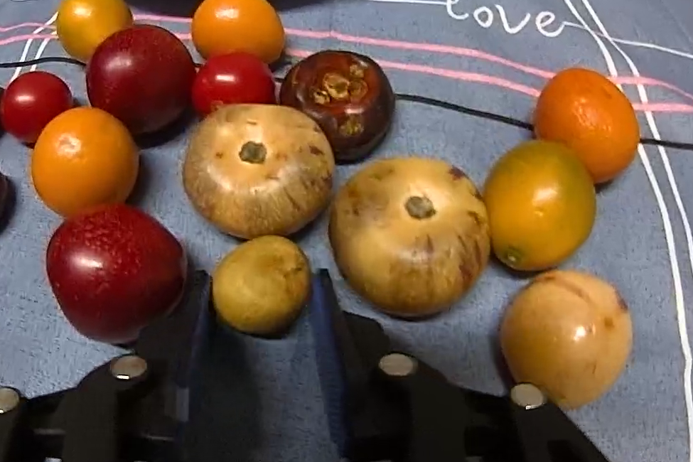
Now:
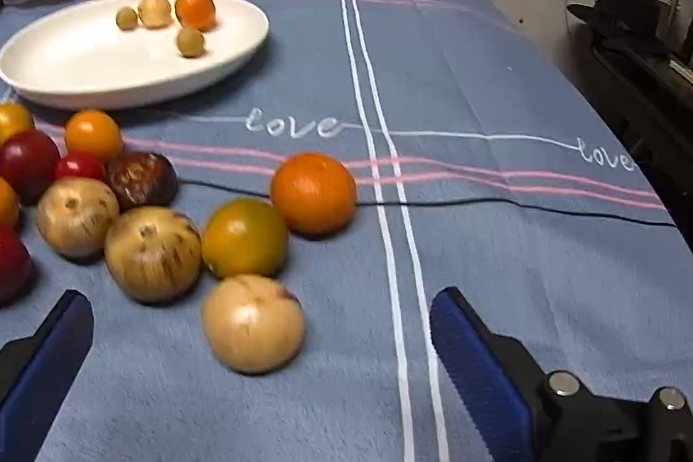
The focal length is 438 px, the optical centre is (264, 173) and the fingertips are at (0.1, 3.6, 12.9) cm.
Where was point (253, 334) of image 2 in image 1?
[599, 370]
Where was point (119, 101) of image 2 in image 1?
out of view
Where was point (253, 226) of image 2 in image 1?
[567, 193]
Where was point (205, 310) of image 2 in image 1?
[512, 329]
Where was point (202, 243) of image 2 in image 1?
[493, 219]
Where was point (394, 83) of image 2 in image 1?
out of view
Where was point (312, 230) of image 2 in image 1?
[595, 182]
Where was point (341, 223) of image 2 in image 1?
[622, 169]
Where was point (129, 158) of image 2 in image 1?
[320, 63]
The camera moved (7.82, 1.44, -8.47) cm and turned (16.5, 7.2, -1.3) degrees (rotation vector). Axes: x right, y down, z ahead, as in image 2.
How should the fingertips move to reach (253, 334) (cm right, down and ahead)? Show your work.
In image 1: (599, 370)
Lens distortion: too large to triangulate
Depth by eye ~ 15.5 cm
Right of the camera ~ -0.4 cm
Down from the camera ~ 6.0 cm
Offset = (right, down, depth) - fingertips = (-0.4, 6.0, 15.5) - (0.1, 3.6, 12.9) = (-0.5, 2.4, 2.6) cm
Would closing now pinch that exact spot? no
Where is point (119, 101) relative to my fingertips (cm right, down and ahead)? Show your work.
In image 1: out of view, so can't triangulate
Depth by eye ~ 29.0 cm
Right of the camera ~ -10.1 cm
Down from the camera ~ -5.0 cm
Offset = (right, down, depth) - fingertips = (-10.1, -5.0, 29.0) - (0.1, 3.6, 12.9) = (-10.2, -8.6, 16.1) cm
Would closing now pinch that exact spot? no
